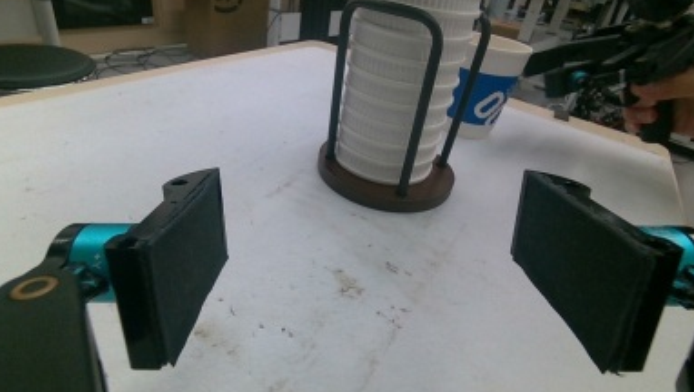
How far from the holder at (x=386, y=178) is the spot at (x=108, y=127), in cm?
Roughly 22.9 cm.
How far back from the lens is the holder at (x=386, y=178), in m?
The holder at (x=386, y=178) sits about 0.276 m away.
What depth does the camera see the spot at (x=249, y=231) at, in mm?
That's 233 mm.
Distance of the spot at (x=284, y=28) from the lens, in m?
Roughly 2.098 m.
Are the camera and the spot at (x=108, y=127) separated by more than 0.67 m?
No.
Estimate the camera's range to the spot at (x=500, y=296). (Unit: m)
Somewhere near 0.222 m.
